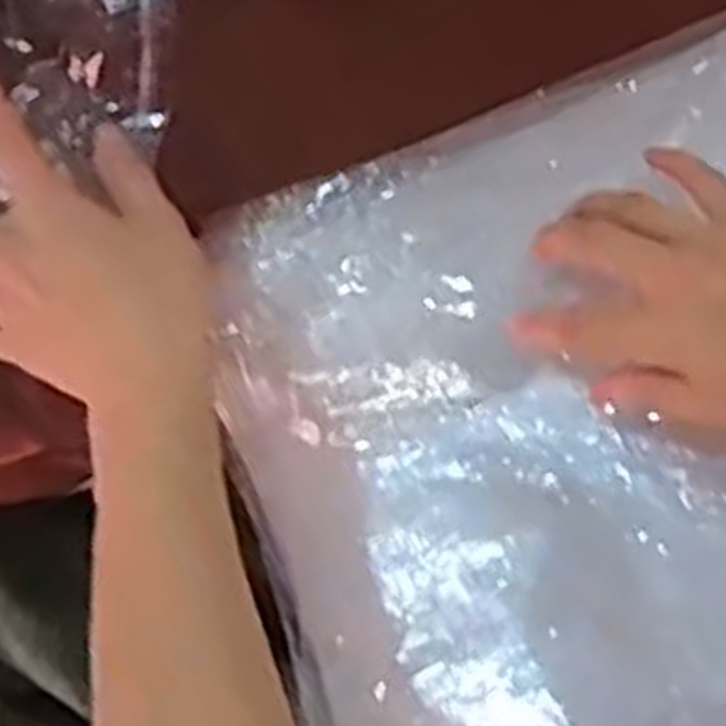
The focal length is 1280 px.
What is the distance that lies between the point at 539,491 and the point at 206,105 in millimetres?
242

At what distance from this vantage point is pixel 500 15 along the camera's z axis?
60.5cm

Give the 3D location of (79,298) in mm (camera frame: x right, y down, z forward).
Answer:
(-97, -23, 467)

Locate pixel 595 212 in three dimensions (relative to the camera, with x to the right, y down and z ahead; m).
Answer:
(0.099, -0.064, 0.538)

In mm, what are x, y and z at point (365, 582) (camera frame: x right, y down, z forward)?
(2, 94, 564)

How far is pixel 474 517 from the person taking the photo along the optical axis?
0.566m

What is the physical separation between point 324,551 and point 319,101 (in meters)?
0.213

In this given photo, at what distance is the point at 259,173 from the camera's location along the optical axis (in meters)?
0.622

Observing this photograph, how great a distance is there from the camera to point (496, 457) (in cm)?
56.9

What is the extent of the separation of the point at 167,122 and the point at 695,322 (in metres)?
0.277

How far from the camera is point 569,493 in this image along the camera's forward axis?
0.558 meters

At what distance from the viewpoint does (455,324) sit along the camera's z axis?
57.9cm

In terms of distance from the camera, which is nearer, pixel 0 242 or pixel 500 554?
pixel 0 242

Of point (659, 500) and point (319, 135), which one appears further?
point (319, 135)

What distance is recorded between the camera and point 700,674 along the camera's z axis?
0.521m

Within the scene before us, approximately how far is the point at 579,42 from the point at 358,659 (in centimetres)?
29.9

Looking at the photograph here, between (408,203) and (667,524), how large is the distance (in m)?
0.182

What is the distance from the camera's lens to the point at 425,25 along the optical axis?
2.011ft

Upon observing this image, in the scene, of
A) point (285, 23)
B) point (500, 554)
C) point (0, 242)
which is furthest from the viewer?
point (285, 23)

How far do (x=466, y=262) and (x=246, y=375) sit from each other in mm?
109

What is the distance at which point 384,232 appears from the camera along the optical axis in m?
0.579

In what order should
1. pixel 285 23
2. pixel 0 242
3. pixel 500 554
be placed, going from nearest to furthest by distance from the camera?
1. pixel 0 242
2. pixel 500 554
3. pixel 285 23
